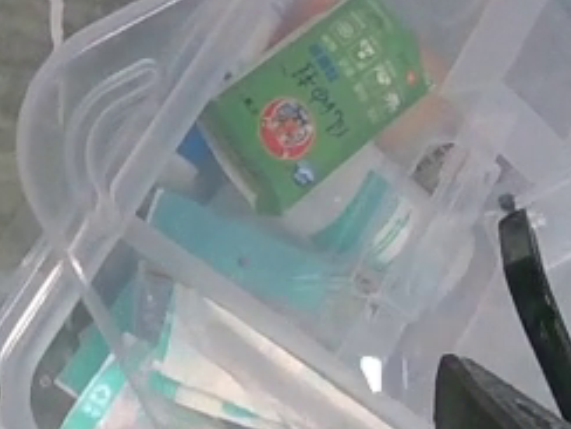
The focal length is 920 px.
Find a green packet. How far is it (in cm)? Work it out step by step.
Pixel: (340, 76)
Edges: (277, 49), (358, 149)
Size in the image = sqrt((358 - 277)^2 + (149 - 49)^2) = 129 px
Real size ≈ 3.3 cm
Depth = focal length * real size / size in the image = 920 * 3.3 / 129 = 23.5 cm
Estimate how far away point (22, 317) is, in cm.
20.0
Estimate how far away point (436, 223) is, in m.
0.240
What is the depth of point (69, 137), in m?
0.199
